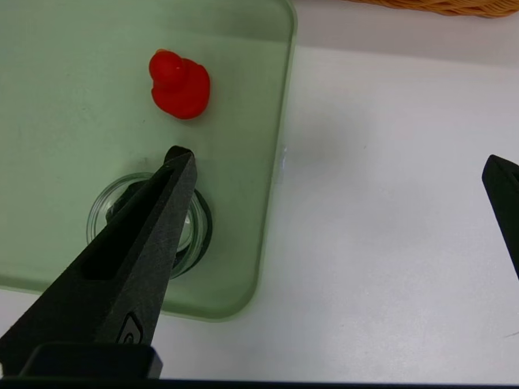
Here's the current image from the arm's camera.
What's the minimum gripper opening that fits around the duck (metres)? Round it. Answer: 0.05 m
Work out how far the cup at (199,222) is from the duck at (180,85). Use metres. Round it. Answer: 0.10 m
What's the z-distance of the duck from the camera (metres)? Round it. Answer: 0.28 m
